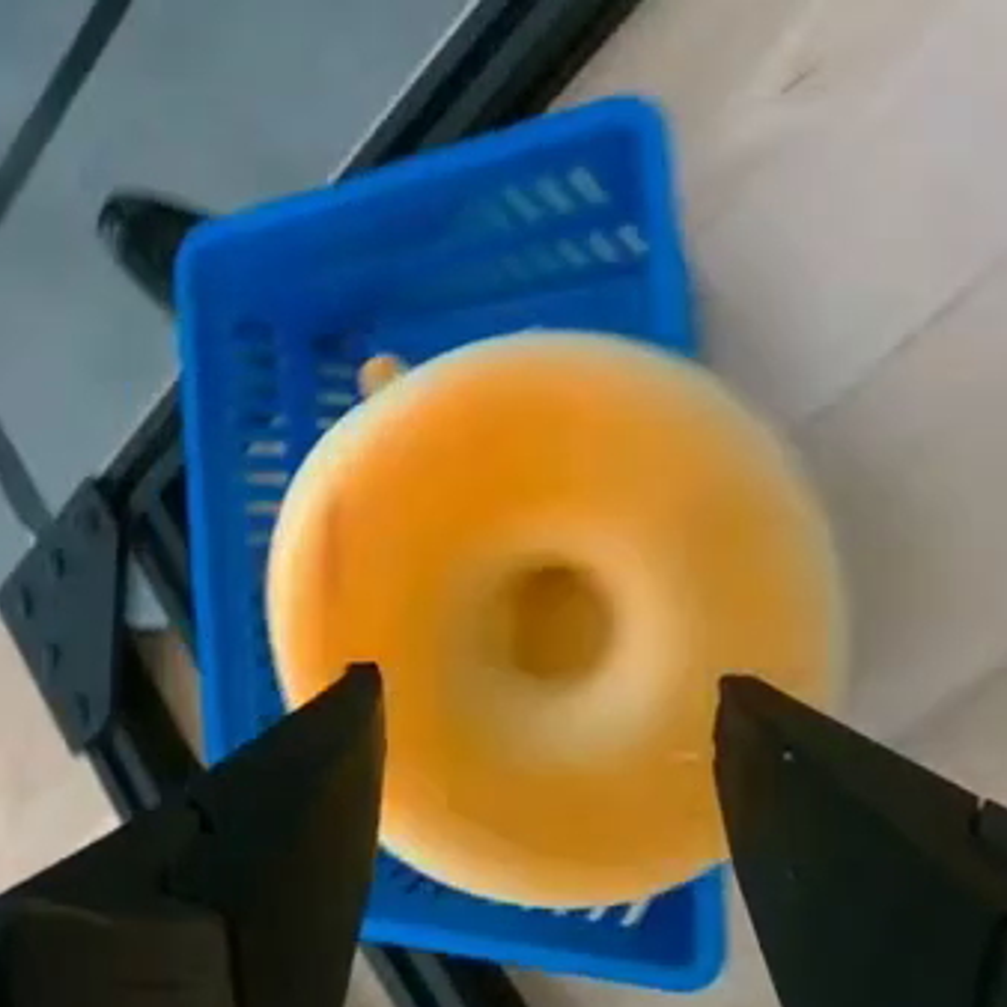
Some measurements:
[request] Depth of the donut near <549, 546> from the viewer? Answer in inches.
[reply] About 5.3 in.
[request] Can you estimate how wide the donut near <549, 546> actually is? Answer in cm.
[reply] About 7.9 cm.
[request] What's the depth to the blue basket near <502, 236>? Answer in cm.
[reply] About 20.2 cm.
